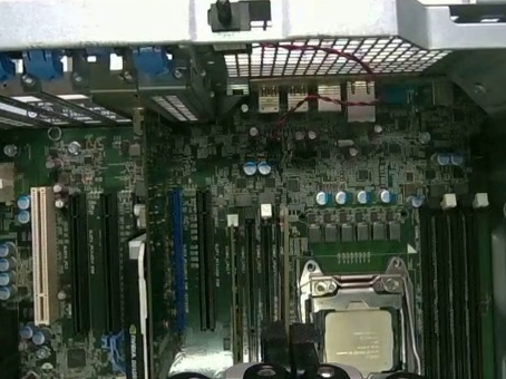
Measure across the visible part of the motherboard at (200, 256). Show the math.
Actual size ≈ 31.4 cm
Endpoints: (2, 271), (487, 235)
Size in pixels = sqrt((487 - 2)^2 + (271 - 235)^2) = 486 px
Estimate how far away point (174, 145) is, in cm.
28.7
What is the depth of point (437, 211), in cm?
28.4
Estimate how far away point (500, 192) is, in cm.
27.8
